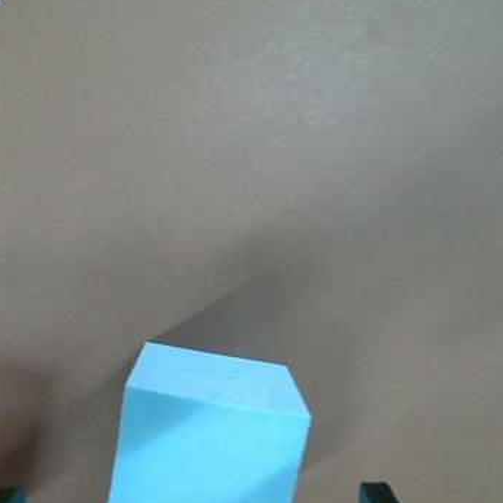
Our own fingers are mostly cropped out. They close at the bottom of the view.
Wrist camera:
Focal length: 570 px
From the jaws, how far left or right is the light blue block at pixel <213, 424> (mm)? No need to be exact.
Right by 6mm
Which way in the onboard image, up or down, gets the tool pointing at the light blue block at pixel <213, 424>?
Up
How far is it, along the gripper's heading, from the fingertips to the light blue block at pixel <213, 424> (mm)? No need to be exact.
9mm
